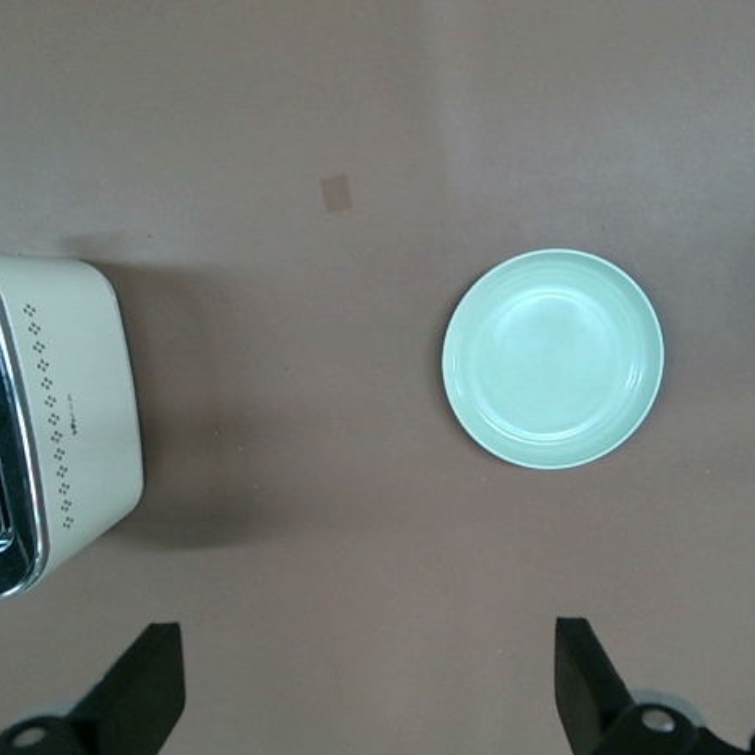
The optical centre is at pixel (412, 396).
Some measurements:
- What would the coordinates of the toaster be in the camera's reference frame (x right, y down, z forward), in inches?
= (-10.6, 1.0, 16.6)
